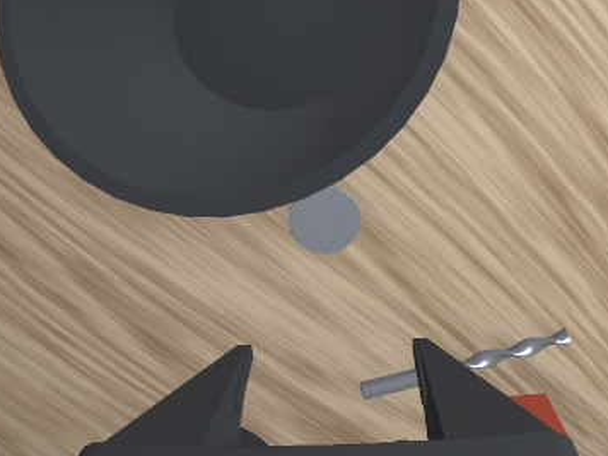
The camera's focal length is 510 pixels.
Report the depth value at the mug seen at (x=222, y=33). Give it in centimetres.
Around 15.5 cm.
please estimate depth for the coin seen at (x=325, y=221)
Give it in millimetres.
The depth is 179 mm.
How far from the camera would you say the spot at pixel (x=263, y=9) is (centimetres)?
About 15.2 cm from the camera.
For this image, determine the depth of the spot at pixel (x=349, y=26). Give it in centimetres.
Maybe 15.3 cm.
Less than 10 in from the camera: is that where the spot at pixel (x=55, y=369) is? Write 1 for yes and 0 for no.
1
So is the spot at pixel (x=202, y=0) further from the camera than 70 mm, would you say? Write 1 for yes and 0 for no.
1
